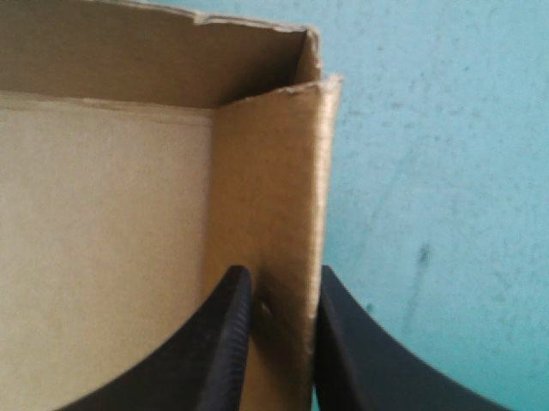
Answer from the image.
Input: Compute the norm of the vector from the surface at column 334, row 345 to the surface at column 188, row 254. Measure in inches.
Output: I'd say 5.0 in.
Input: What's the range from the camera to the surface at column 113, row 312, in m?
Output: 0.198 m or so.
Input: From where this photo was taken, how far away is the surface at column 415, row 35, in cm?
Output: 20.3 cm, roughly.
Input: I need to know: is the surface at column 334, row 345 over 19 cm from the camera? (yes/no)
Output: no
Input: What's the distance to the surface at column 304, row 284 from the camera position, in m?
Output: Approximately 0.099 m.
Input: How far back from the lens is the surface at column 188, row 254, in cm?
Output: Roughly 19.8 cm from the viewpoint.
